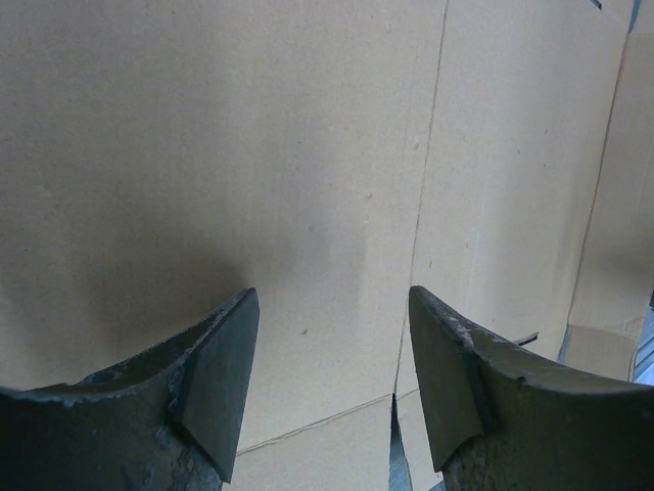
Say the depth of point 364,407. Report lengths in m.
0.206 m
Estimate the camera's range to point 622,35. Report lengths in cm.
32.5 cm
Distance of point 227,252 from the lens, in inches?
5.6 in
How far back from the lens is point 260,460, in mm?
170 mm
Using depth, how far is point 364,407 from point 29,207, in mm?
169 mm
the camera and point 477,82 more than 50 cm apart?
No
